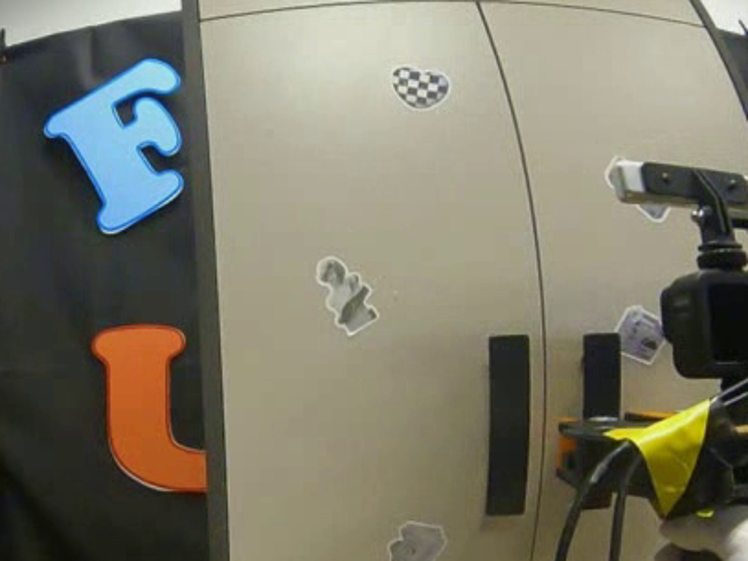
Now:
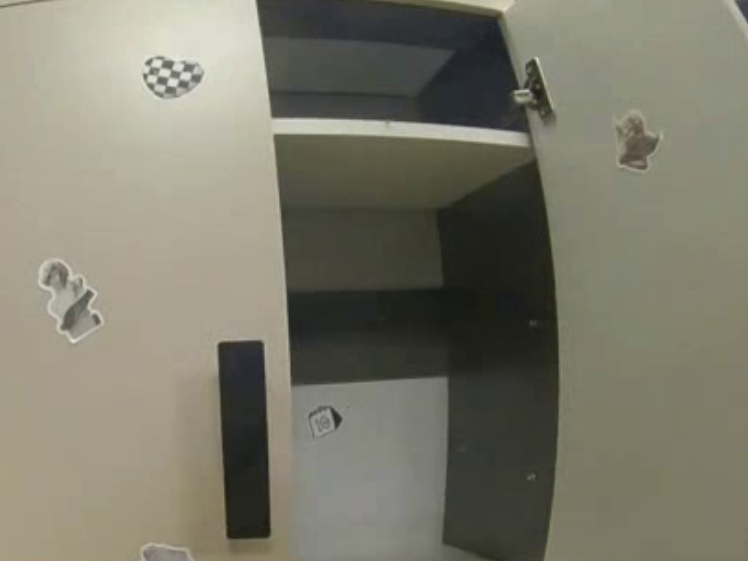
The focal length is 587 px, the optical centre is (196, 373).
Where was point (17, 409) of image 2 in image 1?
[290, 381]
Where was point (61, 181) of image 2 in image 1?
[322, 192]
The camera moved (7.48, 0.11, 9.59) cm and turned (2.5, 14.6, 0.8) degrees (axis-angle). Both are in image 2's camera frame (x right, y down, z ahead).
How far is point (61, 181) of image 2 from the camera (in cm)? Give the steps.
Match in image 1: (322, 192)
Lens distortion: too large to triangulate
Depth by eye ≈ 37.7 cm
